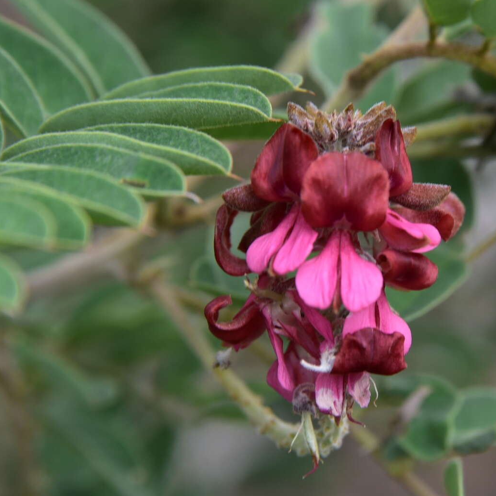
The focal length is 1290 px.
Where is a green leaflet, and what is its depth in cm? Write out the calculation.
Position in the image: (153, 114)
Endpoints: (43, 124), (268, 114)
Size in the image = √((268 − 43)² + (124 − 114)²) = 225 px
Physical size ≈ 1.9 cm
Depth = focal length × physical size ÷ size in the image = 1290 × 1.9 ÷ 225 = 10.9 cm
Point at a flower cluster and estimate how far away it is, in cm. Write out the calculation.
Position in the image: (346, 247)
Endpoints: (305, 410), (352, 105)
Size in the image = √((352 − 305)² + (410 − 105)²) = 309 px
Physical size ≈ 2.5 cm
Depth = focal length × physical size ÷ size in the image = 1290 × 2.5 ÷ 309 = 10.4 cm
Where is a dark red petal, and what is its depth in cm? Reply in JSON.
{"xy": [345, 191], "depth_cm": 10.1}
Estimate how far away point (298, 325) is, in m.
0.107
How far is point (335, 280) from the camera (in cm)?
10.2
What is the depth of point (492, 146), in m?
0.140
